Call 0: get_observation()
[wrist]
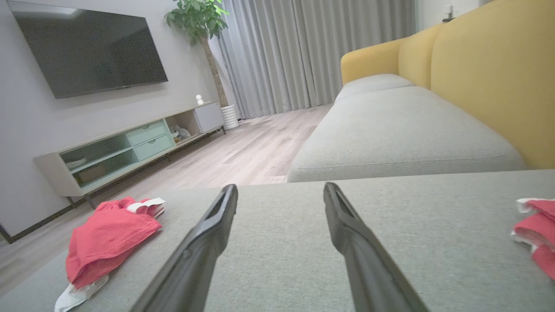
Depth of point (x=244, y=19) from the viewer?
3.36 m

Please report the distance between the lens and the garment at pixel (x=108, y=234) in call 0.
0.33 m

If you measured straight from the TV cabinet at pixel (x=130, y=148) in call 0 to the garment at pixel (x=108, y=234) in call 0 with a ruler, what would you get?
1.95 m

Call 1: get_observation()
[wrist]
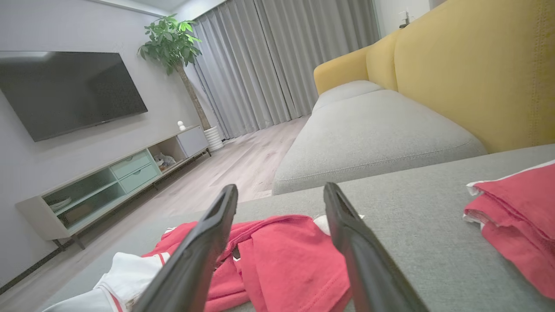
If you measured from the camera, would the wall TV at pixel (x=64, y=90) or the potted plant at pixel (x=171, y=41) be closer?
the wall TV

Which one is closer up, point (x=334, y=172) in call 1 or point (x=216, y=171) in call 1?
point (x=334, y=172) in call 1

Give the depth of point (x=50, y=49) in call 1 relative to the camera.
1.86 m

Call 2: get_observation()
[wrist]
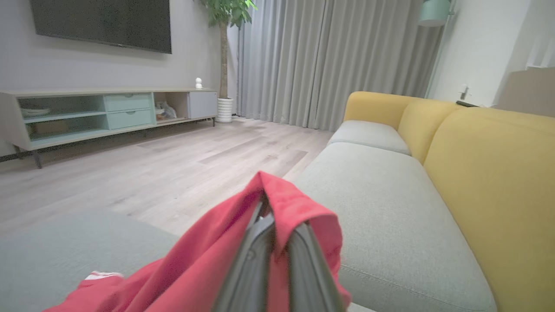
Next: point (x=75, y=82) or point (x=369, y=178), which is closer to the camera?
point (x=369, y=178)

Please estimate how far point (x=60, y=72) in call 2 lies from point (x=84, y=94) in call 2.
0.39 m

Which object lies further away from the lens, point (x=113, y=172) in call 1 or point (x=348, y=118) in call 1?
point (x=113, y=172) in call 1

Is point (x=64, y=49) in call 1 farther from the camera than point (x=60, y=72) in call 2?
yes

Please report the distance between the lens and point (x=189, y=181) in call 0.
1.72 m

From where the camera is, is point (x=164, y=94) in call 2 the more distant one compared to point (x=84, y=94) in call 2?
yes

